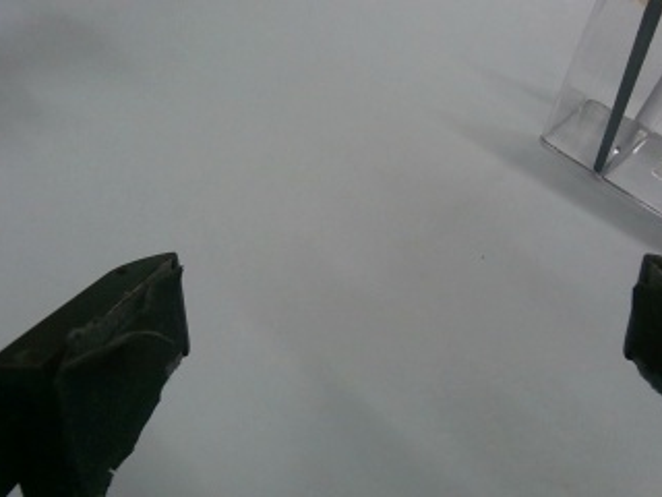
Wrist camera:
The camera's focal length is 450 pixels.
<question>Camera-to-spot at <181, 88> range?
[A] 0.668 meters
[B] 0.314 meters</question>
<answer>[B] 0.314 meters</answer>
<question>From the camera, how far is the spot at <203, 332>?
[A] 0.214 meters
[B] 0.105 meters</question>
<answer>[A] 0.214 meters</answer>
<question>Does the spot at <214, 377> lie beyond 0.1 meters of the camera?
[A] No
[B] Yes</question>
<answer>[B] Yes</answer>
<question>Give me the range from the camera to the spot at <441, 145>.
[A] 0.721 meters
[B] 0.440 meters
[C] 0.163 meters
[D] 0.268 meters</question>
<answer>[D] 0.268 meters</answer>
